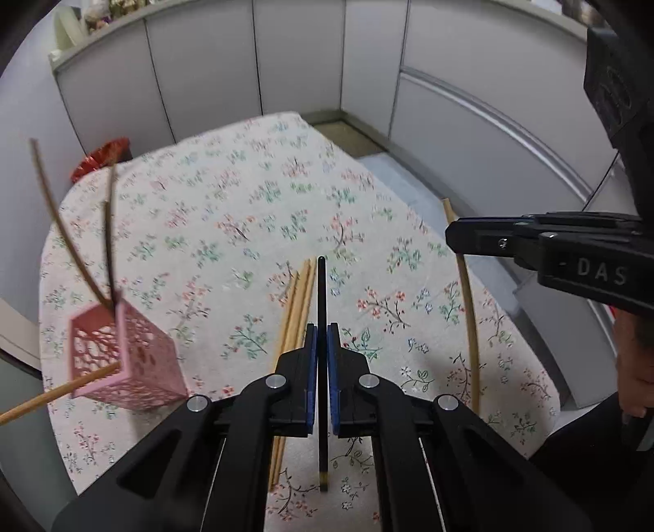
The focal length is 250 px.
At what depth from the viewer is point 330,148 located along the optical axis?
42.4cm

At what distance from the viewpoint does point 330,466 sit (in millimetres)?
169

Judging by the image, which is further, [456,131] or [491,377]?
[456,131]

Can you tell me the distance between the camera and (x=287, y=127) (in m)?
0.471

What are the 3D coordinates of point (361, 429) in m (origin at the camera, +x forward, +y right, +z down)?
(0.065, 0.012, 0.048)

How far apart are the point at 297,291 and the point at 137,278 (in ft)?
0.723

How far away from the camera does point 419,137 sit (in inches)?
29.82

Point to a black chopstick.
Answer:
(322, 286)

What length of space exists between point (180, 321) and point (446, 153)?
83.8 centimetres

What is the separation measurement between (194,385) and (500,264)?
0.866 metres

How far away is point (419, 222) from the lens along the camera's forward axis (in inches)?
12.67

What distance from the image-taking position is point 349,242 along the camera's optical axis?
0.304 meters

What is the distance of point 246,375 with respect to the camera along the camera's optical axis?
217mm

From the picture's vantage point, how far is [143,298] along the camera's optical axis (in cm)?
25.6

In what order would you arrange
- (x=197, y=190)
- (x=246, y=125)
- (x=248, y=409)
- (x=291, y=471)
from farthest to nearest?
(x=246, y=125) > (x=197, y=190) > (x=291, y=471) > (x=248, y=409)

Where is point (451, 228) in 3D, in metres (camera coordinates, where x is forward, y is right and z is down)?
(0.132, 0.075, -0.024)

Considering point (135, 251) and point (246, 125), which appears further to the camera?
point (246, 125)

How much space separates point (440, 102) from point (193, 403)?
87.4cm
